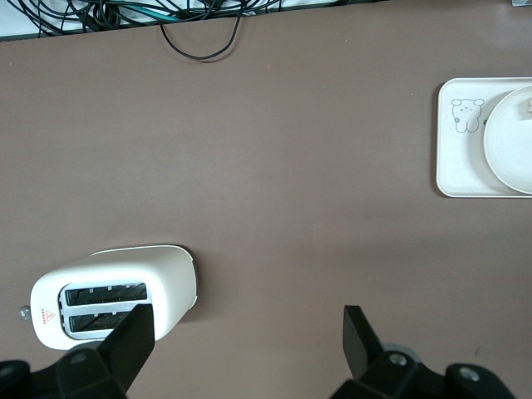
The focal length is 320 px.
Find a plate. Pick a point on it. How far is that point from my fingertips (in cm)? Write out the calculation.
Where the fingertips would meet: at (248, 324), depth ~ 16.4 cm
Plate: at (509, 126), depth ~ 59.9 cm
Forward = object depth - fingertip depth = 59.9 - 16.4 = 43.5 cm
Right of the fingertips ~ 46.1 cm
Down from the fingertips ~ -20.5 cm
Distance = sqrt(forward**2 + right**2 + down**2) = sqrt(43.5**2 + 46.1**2 + (-20.5)**2) = 66.6 cm
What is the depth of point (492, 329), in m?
0.615
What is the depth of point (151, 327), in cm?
15.0
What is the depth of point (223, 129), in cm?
62.3
